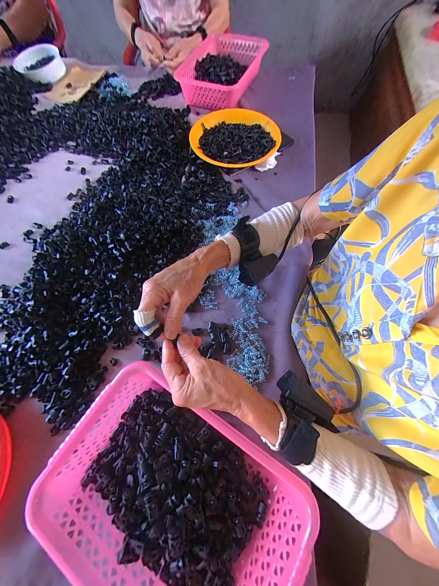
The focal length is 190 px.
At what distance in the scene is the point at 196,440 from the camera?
0.287 meters

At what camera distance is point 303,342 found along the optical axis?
1.087 feet

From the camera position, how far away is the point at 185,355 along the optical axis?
0.244 meters

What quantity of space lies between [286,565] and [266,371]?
0.211 metres

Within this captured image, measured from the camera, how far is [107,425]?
299 mm

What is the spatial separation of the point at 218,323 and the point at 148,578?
339 millimetres

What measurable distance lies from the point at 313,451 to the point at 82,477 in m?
0.332

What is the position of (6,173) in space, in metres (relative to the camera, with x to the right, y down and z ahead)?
(-0.615, -0.345, 0.560)

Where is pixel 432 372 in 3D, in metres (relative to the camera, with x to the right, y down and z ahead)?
(0.188, 0.070, 0.172)

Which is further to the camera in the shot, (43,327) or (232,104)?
(232,104)

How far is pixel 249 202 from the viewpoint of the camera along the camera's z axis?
1.616 feet

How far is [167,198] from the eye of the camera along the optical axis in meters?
0.477

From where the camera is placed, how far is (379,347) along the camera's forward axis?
8.91 inches

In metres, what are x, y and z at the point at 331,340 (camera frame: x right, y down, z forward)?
(0.180, 0.076, 0.311)

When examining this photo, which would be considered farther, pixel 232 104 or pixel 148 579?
pixel 232 104

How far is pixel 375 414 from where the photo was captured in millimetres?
249

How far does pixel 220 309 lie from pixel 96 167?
56.2 cm

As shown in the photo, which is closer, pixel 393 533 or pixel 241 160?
pixel 393 533

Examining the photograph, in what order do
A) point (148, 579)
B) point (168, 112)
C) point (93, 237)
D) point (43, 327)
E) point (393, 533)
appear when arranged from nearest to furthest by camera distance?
point (393, 533)
point (148, 579)
point (43, 327)
point (93, 237)
point (168, 112)

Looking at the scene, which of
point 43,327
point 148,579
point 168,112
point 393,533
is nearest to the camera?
point 393,533

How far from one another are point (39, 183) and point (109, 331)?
1.710 feet

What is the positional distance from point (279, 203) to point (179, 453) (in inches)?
21.90

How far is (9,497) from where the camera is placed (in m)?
0.296
